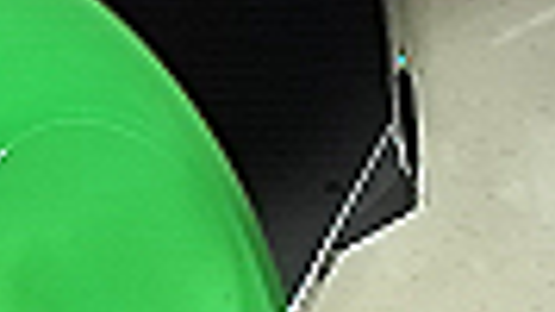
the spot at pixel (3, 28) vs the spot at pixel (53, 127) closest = spot at pixel (3, 28)
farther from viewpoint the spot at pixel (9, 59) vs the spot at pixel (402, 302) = spot at pixel (402, 302)
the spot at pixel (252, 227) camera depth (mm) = 113
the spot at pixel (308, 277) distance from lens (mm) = 393
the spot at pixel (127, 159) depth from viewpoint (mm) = 162
